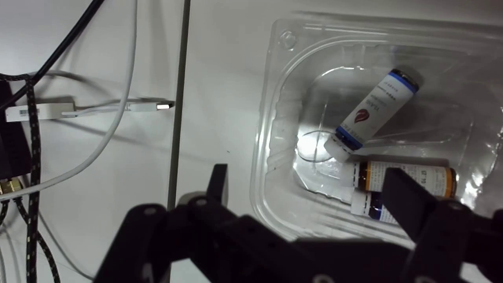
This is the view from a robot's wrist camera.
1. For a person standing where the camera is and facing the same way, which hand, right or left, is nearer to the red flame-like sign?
right
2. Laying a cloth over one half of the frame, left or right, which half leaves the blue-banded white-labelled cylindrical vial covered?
right
